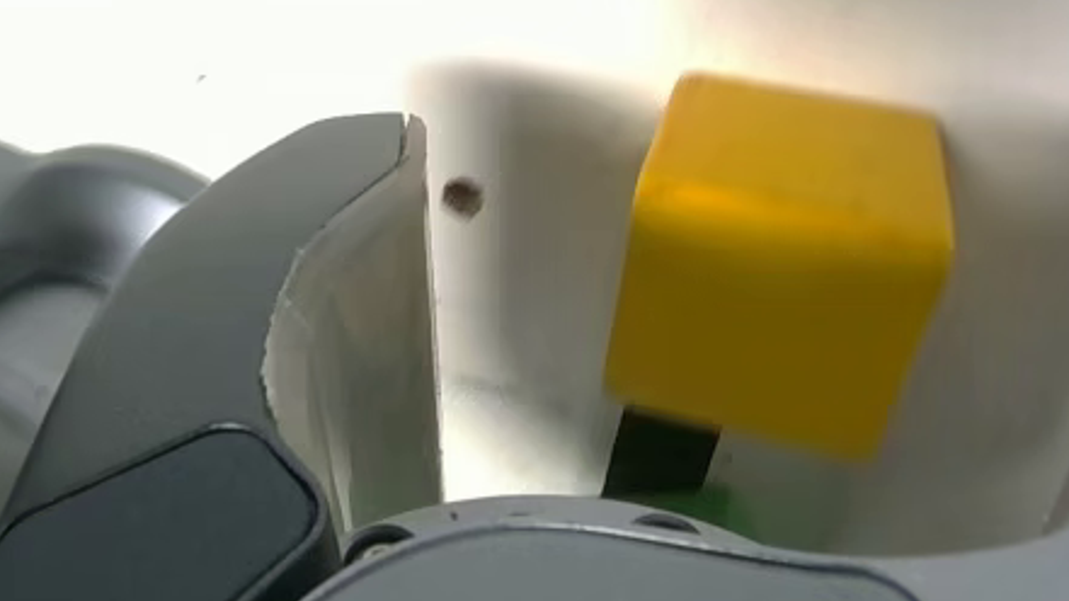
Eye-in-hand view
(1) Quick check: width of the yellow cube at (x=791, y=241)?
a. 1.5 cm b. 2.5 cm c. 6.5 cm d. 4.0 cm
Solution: d. 4.0 cm
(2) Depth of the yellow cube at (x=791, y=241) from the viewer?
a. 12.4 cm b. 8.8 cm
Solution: a. 12.4 cm
